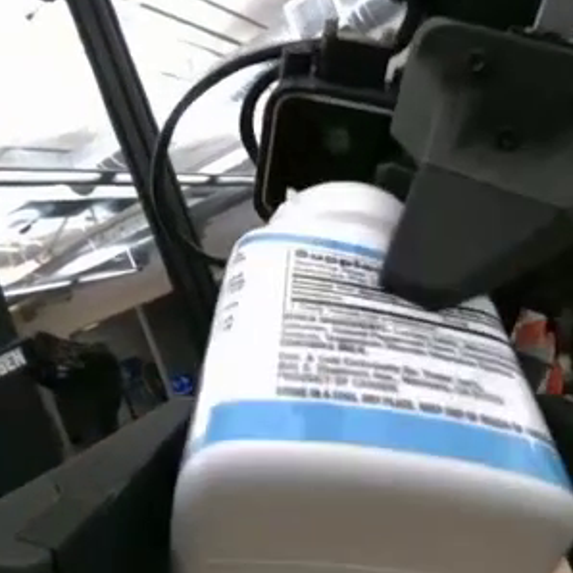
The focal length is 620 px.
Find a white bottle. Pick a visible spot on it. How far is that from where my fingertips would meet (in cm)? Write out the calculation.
Where the fingertips would meet: at (362, 418), depth ≈ 10.9 cm
White bottle: at (373, 518), depth ≈ 7.4 cm
Ahead = object depth − fingertip depth = 7.4 − 10.9 = -3.5 cm
Right of the fingertips ≈ -0.2 cm
Down from the fingertips ≈ 0.6 cm
Straight-line distance = √(ahead² + right² + down²) = √((-3.5)² + (-0.2)² + 0.6²) = 3.6 cm
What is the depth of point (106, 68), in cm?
61.7
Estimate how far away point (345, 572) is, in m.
0.079
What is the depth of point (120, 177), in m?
4.315
